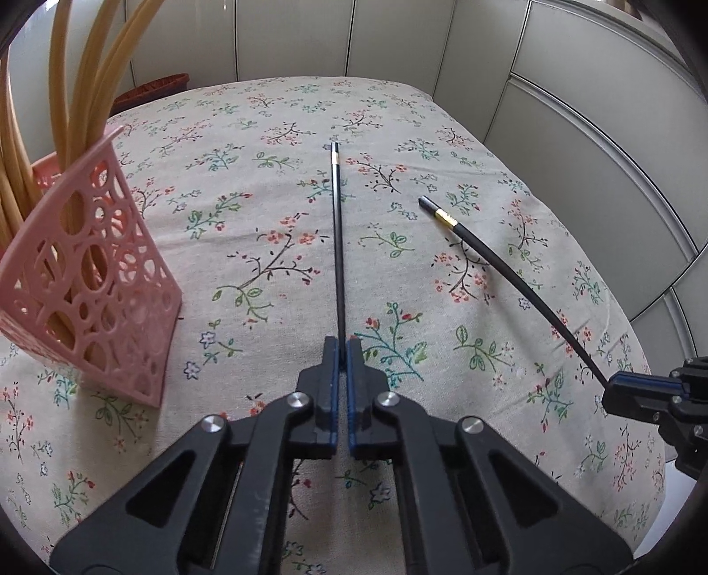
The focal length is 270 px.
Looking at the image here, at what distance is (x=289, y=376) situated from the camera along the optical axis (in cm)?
11.7

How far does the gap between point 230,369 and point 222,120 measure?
0.930ft

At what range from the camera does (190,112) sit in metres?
0.28

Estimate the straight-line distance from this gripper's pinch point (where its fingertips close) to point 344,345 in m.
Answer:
0.004

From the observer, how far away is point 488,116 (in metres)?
0.70

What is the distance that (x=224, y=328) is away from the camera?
5.00 inches

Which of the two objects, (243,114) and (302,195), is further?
(243,114)

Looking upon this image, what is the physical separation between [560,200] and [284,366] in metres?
0.79

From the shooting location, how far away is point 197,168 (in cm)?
20.2

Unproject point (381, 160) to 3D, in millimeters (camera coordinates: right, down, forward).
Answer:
(36, -107, 229)

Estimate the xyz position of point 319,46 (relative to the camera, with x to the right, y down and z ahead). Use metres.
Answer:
(-0.076, -0.813, 0.692)

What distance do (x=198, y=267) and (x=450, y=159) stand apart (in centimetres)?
25.4

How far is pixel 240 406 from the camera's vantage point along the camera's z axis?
0.347 ft

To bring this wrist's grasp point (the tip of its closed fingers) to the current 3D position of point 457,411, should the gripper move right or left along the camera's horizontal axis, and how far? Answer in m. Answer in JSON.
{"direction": "right", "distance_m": 0.055}

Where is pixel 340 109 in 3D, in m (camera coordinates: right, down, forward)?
(-0.002, -0.211, 0.293)

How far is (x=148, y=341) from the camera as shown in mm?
97

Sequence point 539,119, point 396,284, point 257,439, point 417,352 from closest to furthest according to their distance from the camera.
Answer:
point 257,439 → point 417,352 → point 396,284 → point 539,119

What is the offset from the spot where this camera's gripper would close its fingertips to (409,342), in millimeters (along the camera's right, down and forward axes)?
(35, -3, 2)

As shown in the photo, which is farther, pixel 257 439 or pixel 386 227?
pixel 386 227

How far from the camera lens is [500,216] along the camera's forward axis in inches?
7.78

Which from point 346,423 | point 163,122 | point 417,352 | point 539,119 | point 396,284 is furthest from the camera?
point 539,119

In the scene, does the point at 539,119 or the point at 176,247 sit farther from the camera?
the point at 539,119

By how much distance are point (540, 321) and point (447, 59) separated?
1.15 m

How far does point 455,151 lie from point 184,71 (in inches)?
37.40

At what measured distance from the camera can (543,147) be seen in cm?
53.8

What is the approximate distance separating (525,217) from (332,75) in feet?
3.09

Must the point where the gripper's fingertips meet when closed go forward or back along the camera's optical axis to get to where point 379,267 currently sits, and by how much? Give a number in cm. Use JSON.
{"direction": "forward", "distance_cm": 2.8}
